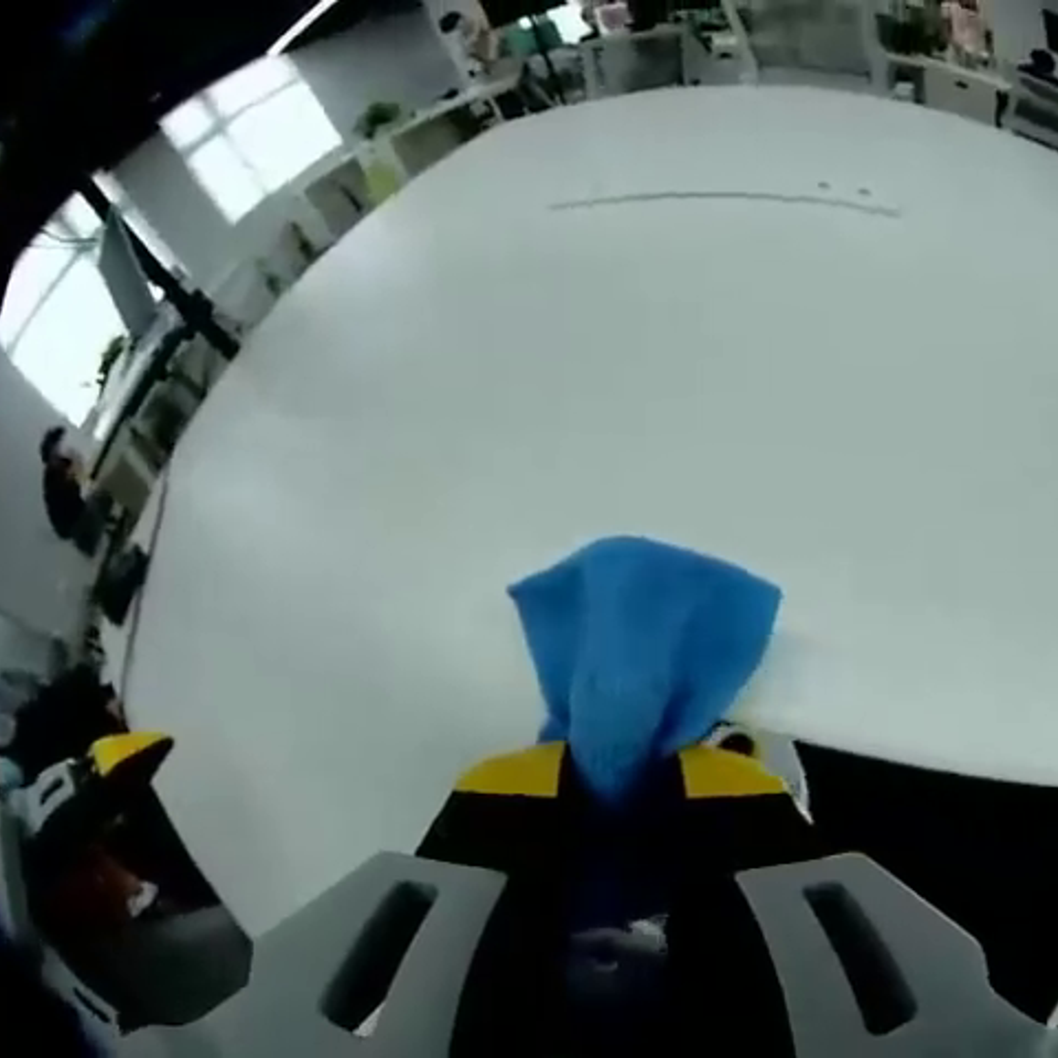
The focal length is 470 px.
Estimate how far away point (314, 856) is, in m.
0.146
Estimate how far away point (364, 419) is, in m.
0.264
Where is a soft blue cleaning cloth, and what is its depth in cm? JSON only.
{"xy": [646, 629], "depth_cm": 10.7}
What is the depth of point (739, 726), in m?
0.125
